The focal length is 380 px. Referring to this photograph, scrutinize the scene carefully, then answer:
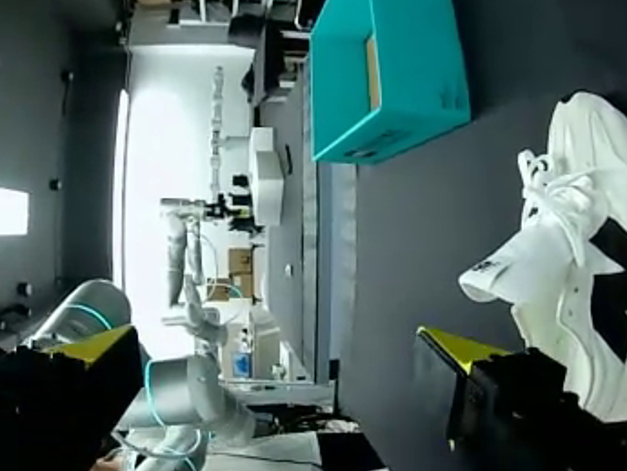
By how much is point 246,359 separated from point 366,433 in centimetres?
385.9

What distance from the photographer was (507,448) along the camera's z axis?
2.29 inches

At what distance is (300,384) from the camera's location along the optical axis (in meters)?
2.20

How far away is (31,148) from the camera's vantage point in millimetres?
3305

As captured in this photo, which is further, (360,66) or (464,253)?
(360,66)

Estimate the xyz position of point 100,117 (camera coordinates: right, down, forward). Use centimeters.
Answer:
(-272.5, -147.8, 418.8)

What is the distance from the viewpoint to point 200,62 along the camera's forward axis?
433.1 centimetres

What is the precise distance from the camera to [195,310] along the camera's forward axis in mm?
1563

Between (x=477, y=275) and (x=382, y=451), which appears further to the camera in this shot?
(x=382, y=451)

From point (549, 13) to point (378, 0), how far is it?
229 millimetres

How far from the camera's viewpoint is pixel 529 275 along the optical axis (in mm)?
215

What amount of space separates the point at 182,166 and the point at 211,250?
108.5cm

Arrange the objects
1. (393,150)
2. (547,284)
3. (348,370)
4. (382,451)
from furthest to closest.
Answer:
(348,370)
(382,451)
(393,150)
(547,284)

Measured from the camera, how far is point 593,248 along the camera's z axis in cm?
21.8

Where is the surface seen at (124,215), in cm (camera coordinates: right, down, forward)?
(-235.3, -21.2, 435.9)

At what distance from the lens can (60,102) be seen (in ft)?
12.46

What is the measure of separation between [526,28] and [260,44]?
11.781 ft

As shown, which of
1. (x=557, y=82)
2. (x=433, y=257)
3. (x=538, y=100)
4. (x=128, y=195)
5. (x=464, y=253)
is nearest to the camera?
(x=557, y=82)

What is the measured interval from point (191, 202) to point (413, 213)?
4.249 feet

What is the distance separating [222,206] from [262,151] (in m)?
0.65

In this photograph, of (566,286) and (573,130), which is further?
(573,130)

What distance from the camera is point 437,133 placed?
539 mm

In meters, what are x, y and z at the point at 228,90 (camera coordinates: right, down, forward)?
(-1.040, -1.784, 4.374)
